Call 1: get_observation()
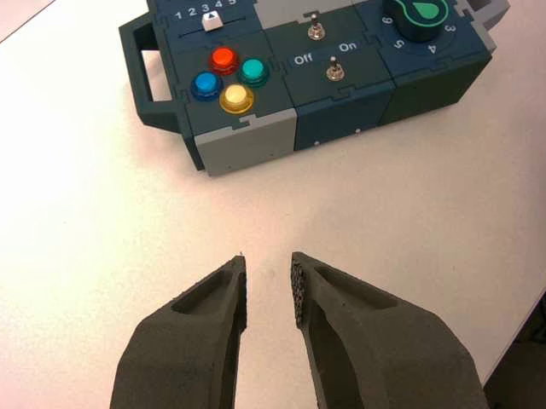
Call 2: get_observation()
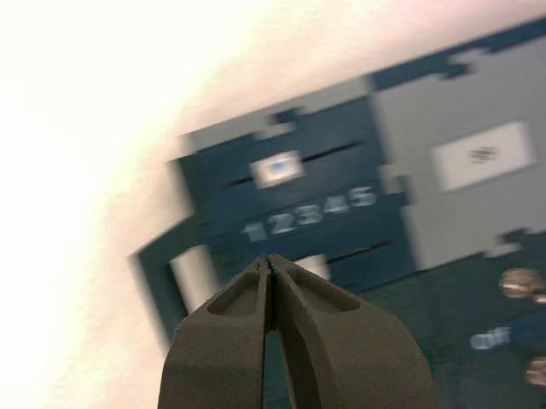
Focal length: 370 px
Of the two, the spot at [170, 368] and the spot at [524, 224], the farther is the spot at [524, 224].
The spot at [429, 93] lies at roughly 8 inches from the camera.
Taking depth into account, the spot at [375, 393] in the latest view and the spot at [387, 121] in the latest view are 6 inches apart.
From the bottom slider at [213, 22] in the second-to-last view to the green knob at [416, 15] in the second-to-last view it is 8 inches.
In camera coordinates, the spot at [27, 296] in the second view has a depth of 10 inches.
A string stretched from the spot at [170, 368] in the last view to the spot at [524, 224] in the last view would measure 8 inches.
